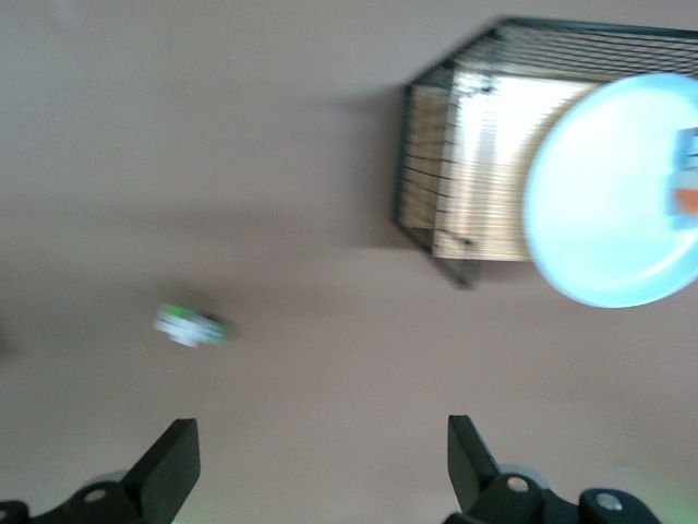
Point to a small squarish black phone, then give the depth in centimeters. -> no small squarish black phone visible
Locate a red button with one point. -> no red button visible
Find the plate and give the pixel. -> (611, 197)
